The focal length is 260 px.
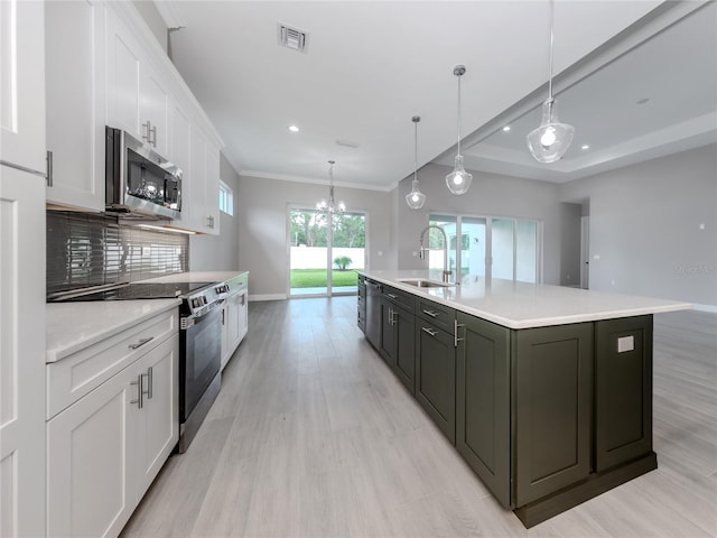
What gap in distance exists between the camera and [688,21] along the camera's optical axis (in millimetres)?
2420

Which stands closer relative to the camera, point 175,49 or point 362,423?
point 362,423

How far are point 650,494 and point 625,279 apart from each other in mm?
7259

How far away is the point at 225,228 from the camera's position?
4957 millimetres

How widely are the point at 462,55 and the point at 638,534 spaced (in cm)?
335

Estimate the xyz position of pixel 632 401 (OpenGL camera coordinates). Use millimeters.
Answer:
(1390, -674, -1312)

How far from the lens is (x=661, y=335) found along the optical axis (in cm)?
361

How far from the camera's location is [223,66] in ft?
8.50

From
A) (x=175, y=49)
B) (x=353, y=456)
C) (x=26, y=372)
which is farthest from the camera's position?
(x=175, y=49)

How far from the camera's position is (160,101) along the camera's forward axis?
1816 millimetres

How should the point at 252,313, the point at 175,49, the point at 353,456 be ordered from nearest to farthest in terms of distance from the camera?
the point at 353,456, the point at 175,49, the point at 252,313

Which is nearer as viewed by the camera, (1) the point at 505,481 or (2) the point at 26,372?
(2) the point at 26,372

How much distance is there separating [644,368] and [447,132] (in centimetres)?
363

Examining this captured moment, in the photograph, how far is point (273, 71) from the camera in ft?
8.66

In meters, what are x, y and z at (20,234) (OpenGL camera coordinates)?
(-0.85, 0.09, -0.65)

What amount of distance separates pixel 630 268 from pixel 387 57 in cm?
757

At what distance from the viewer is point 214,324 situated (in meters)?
2.00

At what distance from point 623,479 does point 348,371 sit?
191 cm

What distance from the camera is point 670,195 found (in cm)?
554

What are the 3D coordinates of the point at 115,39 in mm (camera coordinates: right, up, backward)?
(-1299, 1227, -1385)

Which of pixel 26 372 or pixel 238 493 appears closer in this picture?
pixel 26 372

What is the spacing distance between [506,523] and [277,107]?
13.8 feet

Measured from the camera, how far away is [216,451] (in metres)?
1.52
